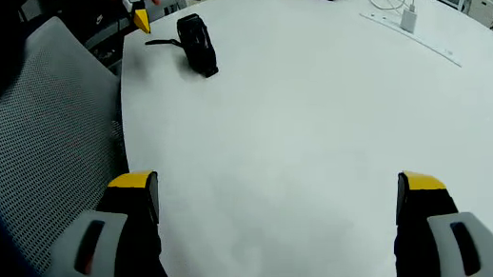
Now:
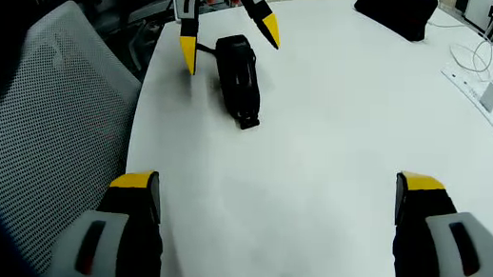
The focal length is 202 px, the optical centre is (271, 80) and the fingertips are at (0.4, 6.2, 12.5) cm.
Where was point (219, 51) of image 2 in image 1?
[178, 28]
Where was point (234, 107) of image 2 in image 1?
[199, 67]
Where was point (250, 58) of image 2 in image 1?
[202, 24]
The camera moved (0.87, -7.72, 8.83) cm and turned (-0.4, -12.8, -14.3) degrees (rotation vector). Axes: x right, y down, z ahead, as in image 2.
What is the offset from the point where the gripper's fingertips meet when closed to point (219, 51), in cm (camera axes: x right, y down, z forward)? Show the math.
Same point in image 1: (178, 28)
Lens distortion: too large to triangulate
Depth by eye ≈ 23.1 cm
Right of the camera ≈ -6.1 cm
Down from the camera ≈ -3.4 cm
Offset = (right, down, depth) − fingertips = (-6.1, -3.4, 23.1) − (0.4, 6.2, 12.5) = (-6.5, -9.6, 10.6) cm
Would closing now pinch that exact spot? no
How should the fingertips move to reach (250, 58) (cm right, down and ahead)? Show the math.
Same point in image 1: (202, 24)
Lens distortion: too large to triangulate
Depth by eye ≈ 23.2 cm
Right of the camera = (x − centre x) × depth ÷ focal length = (250 − 271) × 23.2 ÷ 202 = -2.4 cm
Down from the camera = (y − centre y) × depth ÷ focal length = (58 − 80) × 23.2 ÷ 202 = -2.5 cm
Offset = (right, down, depth) − fingertips = (-2.4, -2.5, 23.2) − (0.4, 6.2, 12.5) = (-2.8, -8.7, 10.7) cm
Would closing now pinch that exact spot? no
